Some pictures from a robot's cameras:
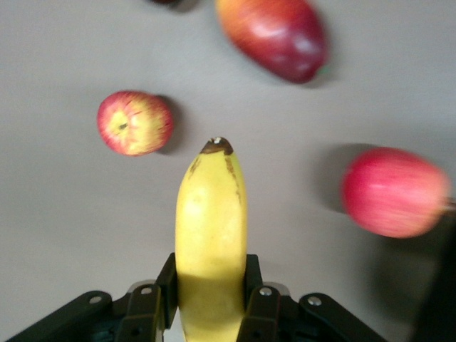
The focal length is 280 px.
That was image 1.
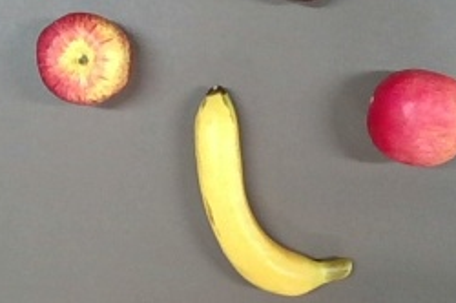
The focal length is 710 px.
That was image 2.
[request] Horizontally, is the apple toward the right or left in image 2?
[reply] Left.
